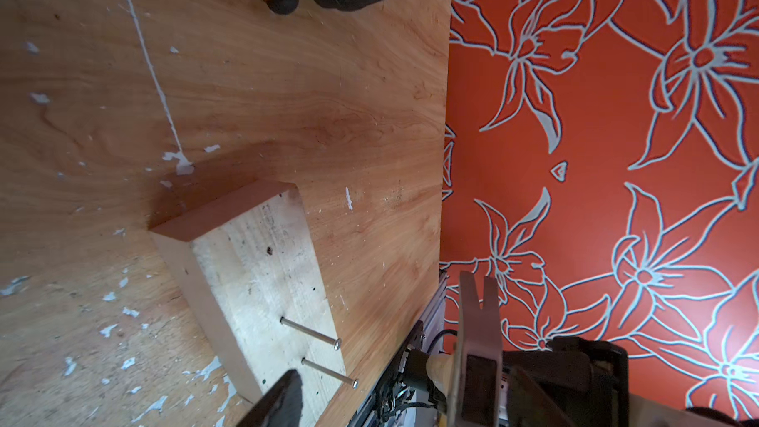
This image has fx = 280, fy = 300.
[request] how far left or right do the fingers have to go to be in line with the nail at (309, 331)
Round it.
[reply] 7 cm to the left.
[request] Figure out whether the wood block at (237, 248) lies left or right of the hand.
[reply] Left.
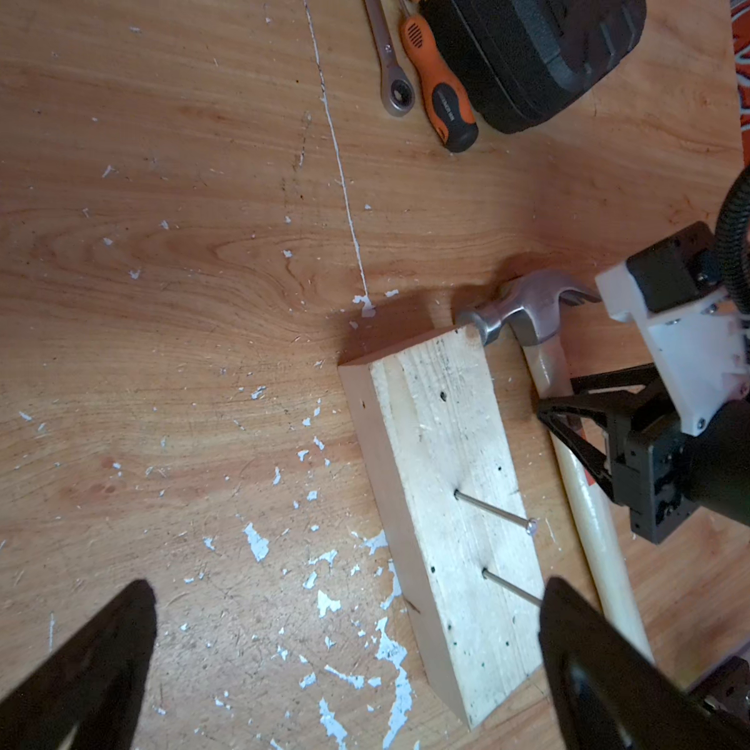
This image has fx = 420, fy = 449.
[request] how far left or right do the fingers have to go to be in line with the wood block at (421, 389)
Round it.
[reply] 4 cm to the right.
